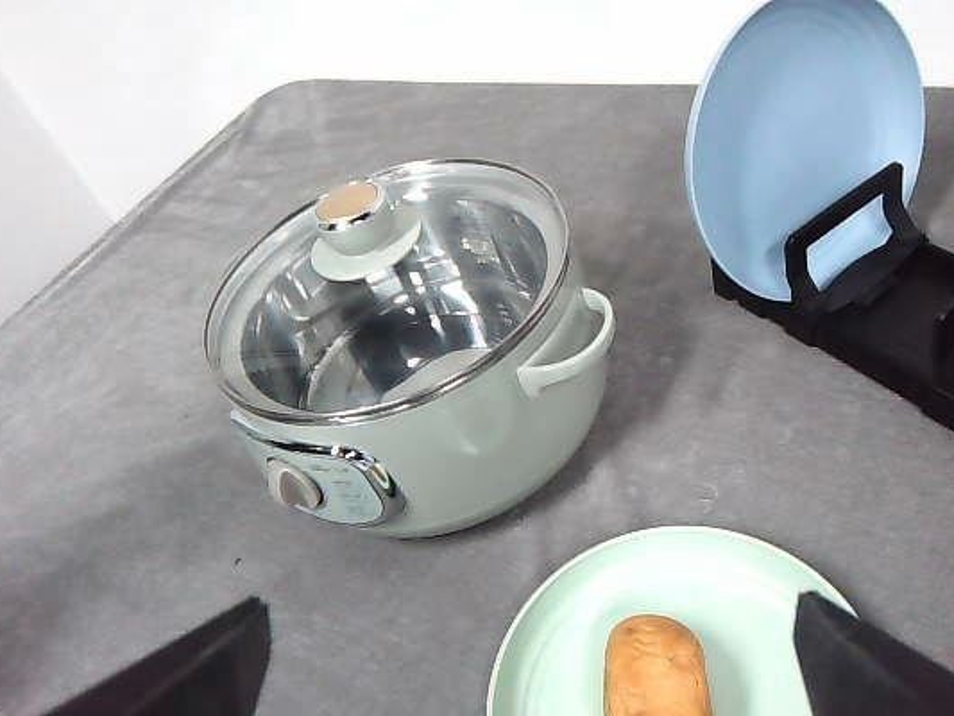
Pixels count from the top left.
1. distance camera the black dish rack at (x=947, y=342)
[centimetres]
The distance between the lens and the black dish rack at (x=947, y=342) is 48.3 centimetres.
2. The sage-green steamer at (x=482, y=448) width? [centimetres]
The real-world width of the sage-green steamer at (x=482, y=448) is close to 21.9 centimetres.
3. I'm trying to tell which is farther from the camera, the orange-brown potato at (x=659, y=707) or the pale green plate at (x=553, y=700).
In terms of distance to the camera, between the orange-brown potato at (x=659, y=707) and the pale green plate at (x=553, y=700) the larger belongs to the pale green plate.
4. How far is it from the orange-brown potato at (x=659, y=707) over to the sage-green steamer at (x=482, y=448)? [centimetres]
The distance of the orange-brown potato at (x=659, y=707) from the sage-green steamer at (x=482, y=448) is about 16.9 centimetres.
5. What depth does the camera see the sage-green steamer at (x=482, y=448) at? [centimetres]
Along the camera's viewing axis, the sage-green steamer at (x=482, y=448) is 46.1 centimetres out.
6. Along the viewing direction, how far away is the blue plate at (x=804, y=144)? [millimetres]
Relative to the camera, the blue plate at (x=804, y=144) sits at a depth of 561 millimetres.
